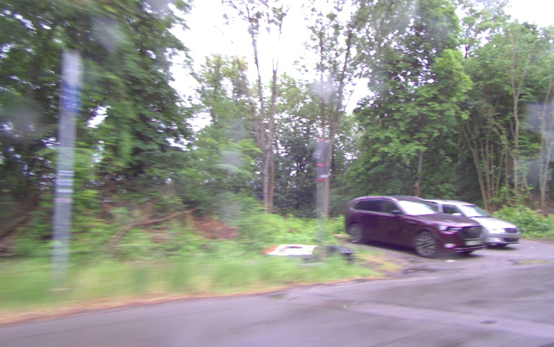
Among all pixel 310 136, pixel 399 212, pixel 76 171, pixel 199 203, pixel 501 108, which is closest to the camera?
pixel 76 171

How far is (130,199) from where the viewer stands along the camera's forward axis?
13184 mm

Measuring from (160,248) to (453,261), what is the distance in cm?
763

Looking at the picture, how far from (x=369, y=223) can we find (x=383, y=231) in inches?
27.1

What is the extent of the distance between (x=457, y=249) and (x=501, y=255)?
1857 millimetres

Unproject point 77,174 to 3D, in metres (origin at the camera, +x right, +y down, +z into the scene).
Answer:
(-5.55, 0.04, 9.62)

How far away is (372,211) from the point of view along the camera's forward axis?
1206 centimetres

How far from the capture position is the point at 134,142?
1534cm

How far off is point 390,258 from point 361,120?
1726 centimetres

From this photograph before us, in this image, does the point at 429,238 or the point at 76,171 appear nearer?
the point at 76,171

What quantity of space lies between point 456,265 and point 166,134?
44.0 feet

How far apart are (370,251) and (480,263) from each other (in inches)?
114

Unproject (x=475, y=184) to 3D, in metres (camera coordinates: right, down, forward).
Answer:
(17.31, 0.90, 30.66)

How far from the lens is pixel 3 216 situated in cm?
1132

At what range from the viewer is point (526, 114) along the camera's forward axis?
82.4ft

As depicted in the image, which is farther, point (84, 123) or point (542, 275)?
point (84, 123)

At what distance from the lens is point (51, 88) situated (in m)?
18.8

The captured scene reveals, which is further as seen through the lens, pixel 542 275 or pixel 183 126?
pixel 183 126

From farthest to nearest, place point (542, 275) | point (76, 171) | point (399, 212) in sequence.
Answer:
point (399, 212) → point (76, 171) → point (542, 275)

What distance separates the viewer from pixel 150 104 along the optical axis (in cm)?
1628

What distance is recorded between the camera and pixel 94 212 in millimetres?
10817

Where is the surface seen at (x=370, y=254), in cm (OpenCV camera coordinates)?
(273, 226, 1014)

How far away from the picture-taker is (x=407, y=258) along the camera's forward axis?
9938 mm
